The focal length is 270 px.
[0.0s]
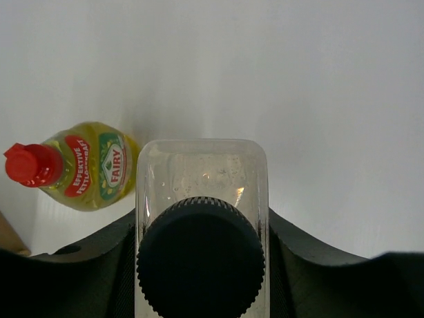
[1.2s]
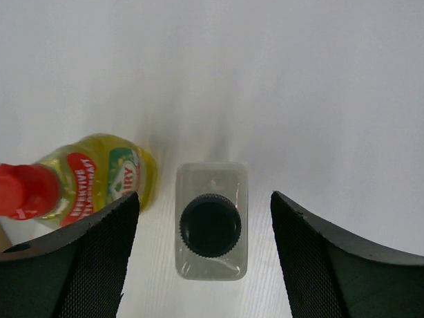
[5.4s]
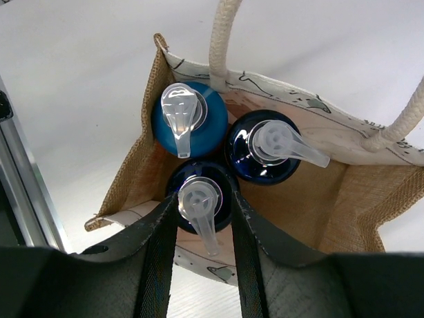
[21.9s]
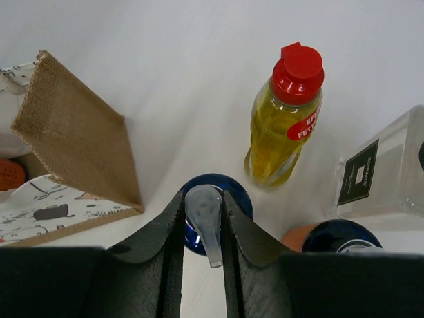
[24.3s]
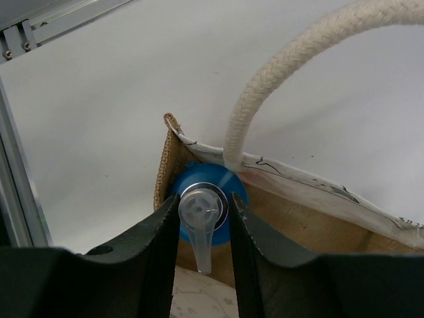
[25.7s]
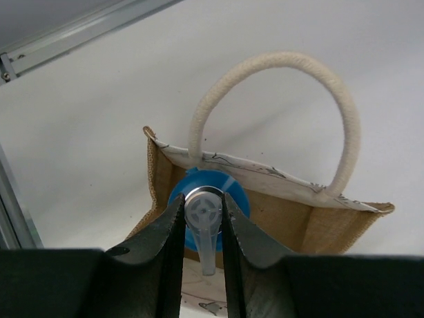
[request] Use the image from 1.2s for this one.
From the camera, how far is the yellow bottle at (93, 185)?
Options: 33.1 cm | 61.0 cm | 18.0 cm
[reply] 18.0 cm
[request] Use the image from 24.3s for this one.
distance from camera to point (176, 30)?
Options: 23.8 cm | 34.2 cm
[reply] 34.2 cm
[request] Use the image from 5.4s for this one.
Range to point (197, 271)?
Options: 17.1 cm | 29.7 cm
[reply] 17.1 cm
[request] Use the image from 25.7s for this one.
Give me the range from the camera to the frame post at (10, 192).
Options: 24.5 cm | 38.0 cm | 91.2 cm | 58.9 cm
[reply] 38.0 cm
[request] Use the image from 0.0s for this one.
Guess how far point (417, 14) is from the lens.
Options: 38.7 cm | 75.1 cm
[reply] 38.7 cm
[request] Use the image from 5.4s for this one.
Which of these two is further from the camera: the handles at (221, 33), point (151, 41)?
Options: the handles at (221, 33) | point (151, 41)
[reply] point (151, 41)
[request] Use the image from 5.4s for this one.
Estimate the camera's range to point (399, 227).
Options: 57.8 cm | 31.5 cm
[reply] 31.5 cm
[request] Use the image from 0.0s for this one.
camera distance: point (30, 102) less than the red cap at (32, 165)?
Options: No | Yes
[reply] No
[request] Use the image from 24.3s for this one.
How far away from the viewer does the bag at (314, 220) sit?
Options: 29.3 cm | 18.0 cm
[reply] 29.3 cm
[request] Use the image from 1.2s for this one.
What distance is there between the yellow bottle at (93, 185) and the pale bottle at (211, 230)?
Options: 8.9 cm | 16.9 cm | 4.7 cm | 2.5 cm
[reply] 8.9 cm
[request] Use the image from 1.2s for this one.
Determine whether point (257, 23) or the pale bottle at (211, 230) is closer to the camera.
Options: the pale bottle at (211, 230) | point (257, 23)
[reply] the pale bottle at (211, 230)
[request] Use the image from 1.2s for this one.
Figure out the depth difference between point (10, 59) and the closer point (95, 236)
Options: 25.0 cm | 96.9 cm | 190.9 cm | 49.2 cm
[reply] 25.0 cm
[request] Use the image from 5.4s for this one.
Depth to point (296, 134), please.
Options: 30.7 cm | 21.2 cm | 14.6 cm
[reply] 14.6 cm
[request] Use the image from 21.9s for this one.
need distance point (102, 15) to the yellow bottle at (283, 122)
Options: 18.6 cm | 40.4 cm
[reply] 40.4 cm
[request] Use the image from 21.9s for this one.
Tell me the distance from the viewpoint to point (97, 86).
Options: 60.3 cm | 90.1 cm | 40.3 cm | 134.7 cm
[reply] 40.3 cm
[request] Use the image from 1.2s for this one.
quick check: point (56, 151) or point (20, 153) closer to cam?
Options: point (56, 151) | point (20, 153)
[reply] point (56, 151)
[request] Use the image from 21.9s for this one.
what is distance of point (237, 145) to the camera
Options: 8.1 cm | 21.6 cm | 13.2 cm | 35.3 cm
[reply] 35.3 cm
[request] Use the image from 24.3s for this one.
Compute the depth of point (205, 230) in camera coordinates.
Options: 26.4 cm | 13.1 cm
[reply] 13.1 cm
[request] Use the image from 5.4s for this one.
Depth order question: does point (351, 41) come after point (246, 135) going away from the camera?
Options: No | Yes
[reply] Yes
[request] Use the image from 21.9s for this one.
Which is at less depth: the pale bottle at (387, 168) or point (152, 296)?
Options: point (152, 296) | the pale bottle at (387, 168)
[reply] point (152, 296)
